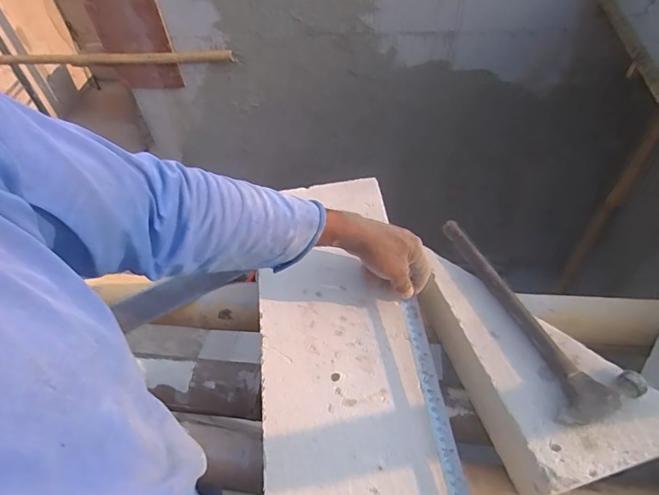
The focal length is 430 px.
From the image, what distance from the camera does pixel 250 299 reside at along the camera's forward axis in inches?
27.05

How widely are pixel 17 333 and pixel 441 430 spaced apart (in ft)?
1.319

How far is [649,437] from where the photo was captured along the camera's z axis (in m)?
0.453

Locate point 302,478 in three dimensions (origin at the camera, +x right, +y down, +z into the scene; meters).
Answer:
(-0.029, 0.238, 0.450)

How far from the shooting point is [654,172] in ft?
5.838

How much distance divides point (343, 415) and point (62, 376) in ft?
1.126

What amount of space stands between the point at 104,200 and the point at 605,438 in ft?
1.715

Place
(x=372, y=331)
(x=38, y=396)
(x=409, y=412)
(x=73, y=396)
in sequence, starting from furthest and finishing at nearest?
(x=372, y=331) > (x=409, y=412) > (x=73, y=396) > (x=38, y=396)

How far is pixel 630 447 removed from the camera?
449 millimetres

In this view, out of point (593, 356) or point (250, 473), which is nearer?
point (593, 356)

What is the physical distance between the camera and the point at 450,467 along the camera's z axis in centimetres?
43.9

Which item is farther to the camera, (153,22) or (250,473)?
(153,22)

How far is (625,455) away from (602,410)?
0.154 ft

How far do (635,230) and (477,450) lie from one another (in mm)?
1748

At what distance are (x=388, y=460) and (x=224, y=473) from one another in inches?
9.44

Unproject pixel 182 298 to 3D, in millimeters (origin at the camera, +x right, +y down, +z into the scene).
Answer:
(-238, 82, 693)

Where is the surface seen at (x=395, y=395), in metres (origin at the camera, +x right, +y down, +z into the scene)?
(0.073, 0.167, 0.495)

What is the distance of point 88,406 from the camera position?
0.712ft

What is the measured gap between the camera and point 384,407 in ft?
1.596

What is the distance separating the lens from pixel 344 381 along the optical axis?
506 mm

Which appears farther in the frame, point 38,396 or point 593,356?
point 593,356

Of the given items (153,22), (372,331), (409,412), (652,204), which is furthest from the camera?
(153,22)

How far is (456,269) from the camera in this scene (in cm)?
59.0
